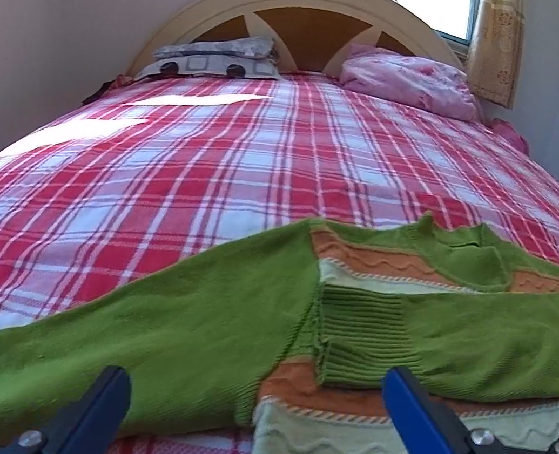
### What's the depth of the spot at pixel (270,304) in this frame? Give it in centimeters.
22.1 cm

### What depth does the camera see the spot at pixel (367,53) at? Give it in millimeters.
1342 mm

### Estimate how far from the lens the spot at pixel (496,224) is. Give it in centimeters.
38.4 cm

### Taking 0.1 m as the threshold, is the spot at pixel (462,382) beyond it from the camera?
yep

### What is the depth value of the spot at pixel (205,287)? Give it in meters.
0.232 m

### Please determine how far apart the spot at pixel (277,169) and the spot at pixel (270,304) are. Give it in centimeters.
23.9 cm

